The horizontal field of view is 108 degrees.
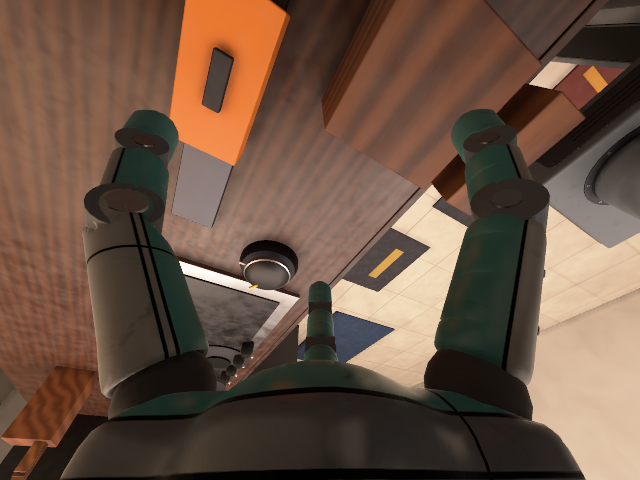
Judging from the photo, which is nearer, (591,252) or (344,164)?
(344,164)

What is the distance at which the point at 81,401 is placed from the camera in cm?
94.2

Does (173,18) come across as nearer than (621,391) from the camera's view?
Yes

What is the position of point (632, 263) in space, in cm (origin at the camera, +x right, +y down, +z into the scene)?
(262.2, 19.7, 196.2)

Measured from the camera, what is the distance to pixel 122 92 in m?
0.329

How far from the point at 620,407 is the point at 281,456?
11.875ft

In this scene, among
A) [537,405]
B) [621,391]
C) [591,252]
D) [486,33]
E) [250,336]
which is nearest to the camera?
[486,33]

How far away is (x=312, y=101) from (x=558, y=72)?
1456 millimetres

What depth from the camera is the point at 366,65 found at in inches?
7.92

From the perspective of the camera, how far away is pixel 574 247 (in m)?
1.827

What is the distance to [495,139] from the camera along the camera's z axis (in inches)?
3.27

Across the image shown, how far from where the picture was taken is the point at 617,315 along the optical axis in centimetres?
224.7

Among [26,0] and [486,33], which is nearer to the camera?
[486,33]

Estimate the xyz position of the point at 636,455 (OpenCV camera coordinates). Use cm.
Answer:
(256.7, 174.8, 189.7)

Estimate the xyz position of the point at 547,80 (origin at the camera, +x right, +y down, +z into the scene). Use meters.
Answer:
(1.071, -0.751, 1.102)

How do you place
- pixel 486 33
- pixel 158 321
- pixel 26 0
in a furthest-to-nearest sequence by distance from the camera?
pixel 26 0, pixel 486 33, pixel 158 321

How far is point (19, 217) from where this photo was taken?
463 mm

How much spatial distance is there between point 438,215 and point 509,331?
68.76 inches

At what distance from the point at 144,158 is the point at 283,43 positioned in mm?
313

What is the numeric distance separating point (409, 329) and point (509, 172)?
2.910 metres

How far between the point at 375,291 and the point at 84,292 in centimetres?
193.5

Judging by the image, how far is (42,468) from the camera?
3.904 feet

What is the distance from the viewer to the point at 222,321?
690 millimetres
